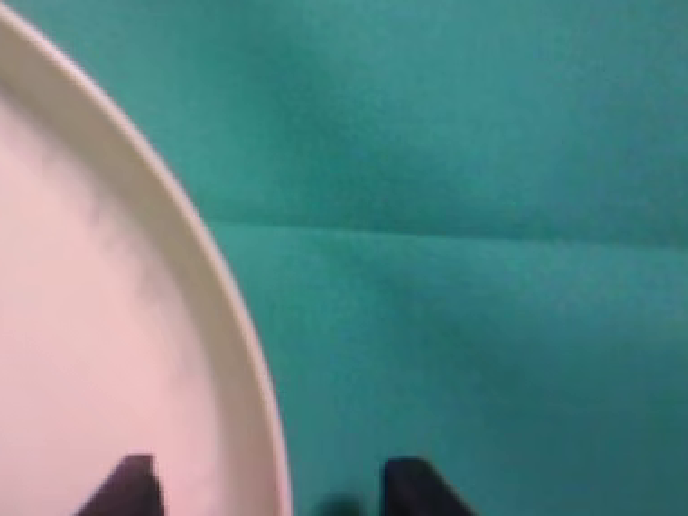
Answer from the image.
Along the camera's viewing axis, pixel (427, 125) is 173 millimeters out.
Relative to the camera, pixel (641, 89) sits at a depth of 181 millimeters.
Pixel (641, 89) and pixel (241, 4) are 81 millimeters apart.
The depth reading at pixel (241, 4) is 165 millimeters.
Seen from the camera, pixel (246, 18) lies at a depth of 165 millimeters.
